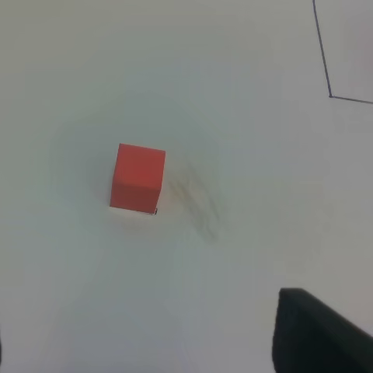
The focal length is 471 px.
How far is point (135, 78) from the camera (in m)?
0.490
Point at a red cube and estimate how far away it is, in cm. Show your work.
Pixel: (137, 177)
Endpoints: (113, 174), (162, 183)
Apparent span = sqrt((162 - 113)^2 + (183 - 174)^2) = 50 px
Physical span: about 3.8 cm
Distance from the camera = focal length * physical span / apparent span = 471 * 3.8 / 50 = 35.8 cm
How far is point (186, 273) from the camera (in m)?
0.372
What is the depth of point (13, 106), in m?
0.458
